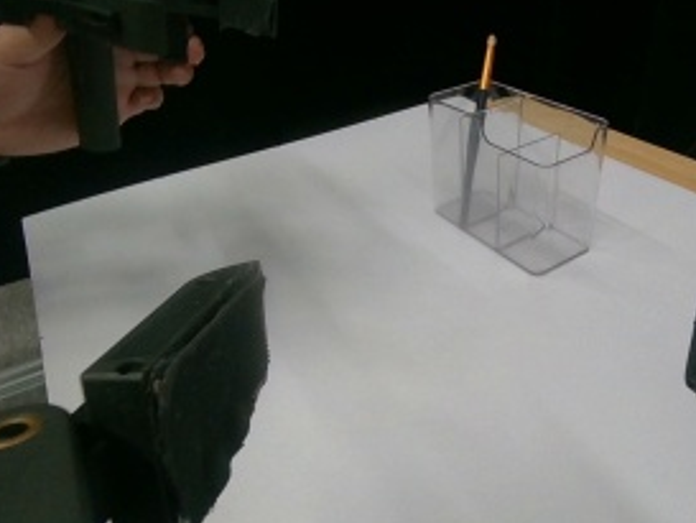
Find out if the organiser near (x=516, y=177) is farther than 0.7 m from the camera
no
